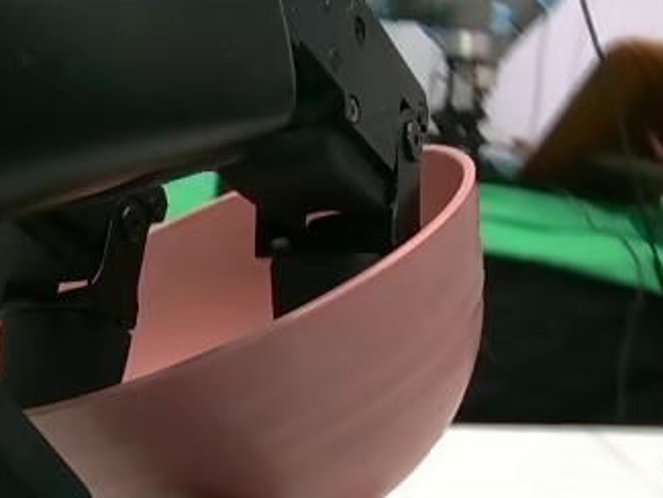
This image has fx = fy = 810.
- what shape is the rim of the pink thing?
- round and curved
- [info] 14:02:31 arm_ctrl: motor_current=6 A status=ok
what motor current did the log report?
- the log reported a motor current of 6 A.
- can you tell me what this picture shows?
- a black robot gripper has its fingers at a pink bowl, with a green surface and a blurry, cluttered room behind it.
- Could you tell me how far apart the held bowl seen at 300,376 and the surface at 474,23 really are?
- Just about 48.8 in.
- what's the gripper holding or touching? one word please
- bowl
